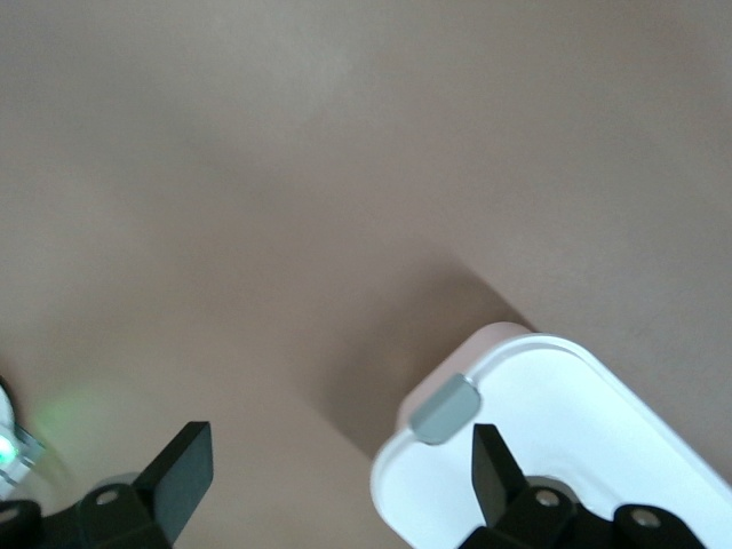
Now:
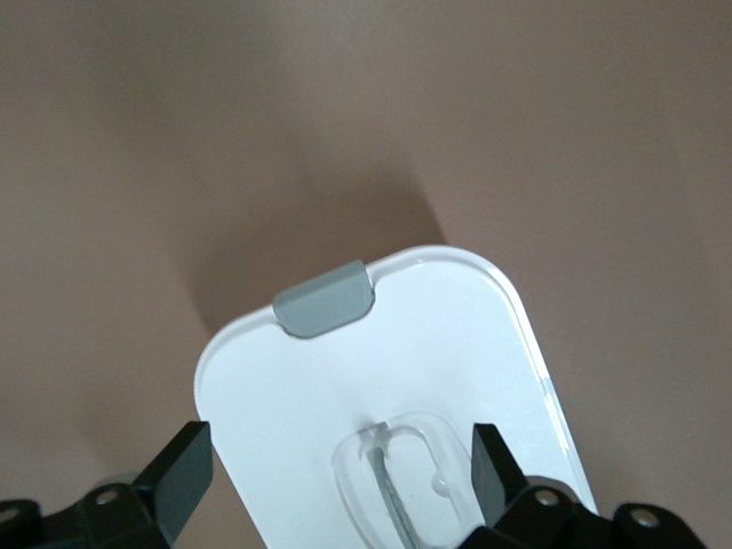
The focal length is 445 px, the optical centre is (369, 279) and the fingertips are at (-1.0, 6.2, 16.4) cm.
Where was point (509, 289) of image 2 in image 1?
[580, 350]
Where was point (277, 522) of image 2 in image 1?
out of view
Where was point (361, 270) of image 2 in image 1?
[464, 381]
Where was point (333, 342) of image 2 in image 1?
[464, 438]
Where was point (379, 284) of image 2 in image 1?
[480, 385]
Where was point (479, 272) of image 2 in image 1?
[552, 349]
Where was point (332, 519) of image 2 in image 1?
out of view
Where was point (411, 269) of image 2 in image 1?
[500, 366]
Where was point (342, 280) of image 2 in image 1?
[454, 393]
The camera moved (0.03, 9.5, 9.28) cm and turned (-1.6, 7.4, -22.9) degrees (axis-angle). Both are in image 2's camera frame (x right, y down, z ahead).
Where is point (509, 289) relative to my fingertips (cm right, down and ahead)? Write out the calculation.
In image 1: (580, 350)
Lens distortion: small
Corrected for the turn = (580, 350) rotated by (1.6, -7.4, 22.9) degrees = (475, 396)
Disparity in y = 396 - 289 = 107 px
Pixels from centre = 396 - 279 = 117 px
Depth = (focal length * move down - pixels from centre * move ahead) / disparity = (445 * 9.5 - 117 * 9.28) / 107 = (4227.5 - 1085.76) / 107 = 3141.74 / 107 = 29.4 cm
Right of the camera = (x - centre x) * depth / focal length = (509 - 369) * 29.4 / 445 = 9.2 cm
Down from the camera = (y - centre y) * depth / focal length = (289 - 279) * 29.4 / 445 = 0.7 cm
Offset = (right, down, depth) - fingertips = (9.2, 0.7, 29.4) - (-1.0, 6.2, 16.4) = (10.2, -5.5, 13.0) cm
Between the fingers? no
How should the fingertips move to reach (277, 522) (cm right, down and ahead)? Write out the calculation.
In image 1: out of view, so can't triangulate
Depth by eye ≈ 32.6 cm
Right of the camera ≈ -6.8 cm
Down from the camera ≈ 18.0 cm
Offset = (right, down, depth) - fingertips = (-6.8, 18.0, 32.6) - (-1.0, 6.2, 16.4) = (-5.8, 11.8, 16.2) cm
Between the fingers? no
